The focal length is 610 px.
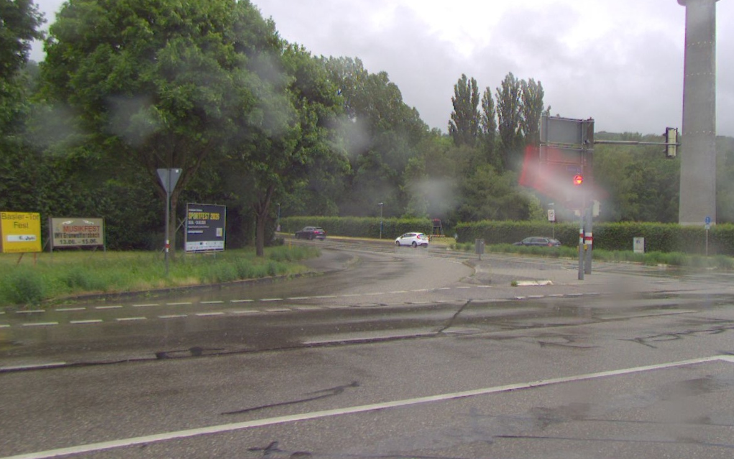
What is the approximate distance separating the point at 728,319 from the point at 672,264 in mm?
25988

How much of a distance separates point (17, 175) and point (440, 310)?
36.4 metres

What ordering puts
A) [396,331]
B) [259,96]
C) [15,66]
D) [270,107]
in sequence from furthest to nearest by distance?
1. [270,107]
2. [259,96]
3. [15,66]
4. [396,331]

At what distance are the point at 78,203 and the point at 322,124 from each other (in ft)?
62.6

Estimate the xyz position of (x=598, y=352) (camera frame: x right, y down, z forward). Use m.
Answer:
(2.90, 1.47, 7.64)

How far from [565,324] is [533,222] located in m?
52.9

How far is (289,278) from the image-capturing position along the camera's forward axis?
20.7 m

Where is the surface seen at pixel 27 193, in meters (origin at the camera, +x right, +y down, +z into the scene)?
(-21.46, -2.16, 38.60)

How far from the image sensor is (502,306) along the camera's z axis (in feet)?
40.9

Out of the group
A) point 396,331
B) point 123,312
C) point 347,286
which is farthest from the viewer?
point 347,286

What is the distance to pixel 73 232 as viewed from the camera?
22.7 m

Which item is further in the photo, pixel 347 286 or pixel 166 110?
pixel 166 110

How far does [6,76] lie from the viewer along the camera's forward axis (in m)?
17.7

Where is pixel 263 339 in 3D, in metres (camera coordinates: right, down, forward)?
(-5.15, 5.27, 30.47)

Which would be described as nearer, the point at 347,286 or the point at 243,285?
the point at 347,286

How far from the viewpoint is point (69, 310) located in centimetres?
1354

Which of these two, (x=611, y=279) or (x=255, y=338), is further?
(x=255, y=338)

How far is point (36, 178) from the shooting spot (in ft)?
130

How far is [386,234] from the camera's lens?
78.4 m

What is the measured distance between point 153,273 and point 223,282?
6.61 feet

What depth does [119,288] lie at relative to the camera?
1437 cm

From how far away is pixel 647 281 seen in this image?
64.9ft

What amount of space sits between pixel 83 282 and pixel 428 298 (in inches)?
310
